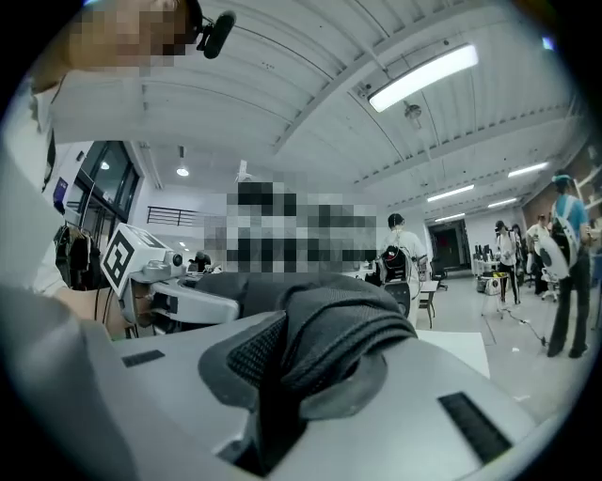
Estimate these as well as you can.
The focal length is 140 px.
Query: Give the depth of the spot at pixel (420, 175) relative to the camera. Use feet. Number only.
Result: 8.0
Query: Not the pixel distance, the real one: how far is the spot at pixel (408, 227) from the spot at pixel (314, 174)? Use feet. Number only.
Result: 14.0
Query: From the camera's point of view, is the spot at pixel (272, 150) or the spot at pixel (314, 174) farther away?
Result: spot at pixel (314, 174)
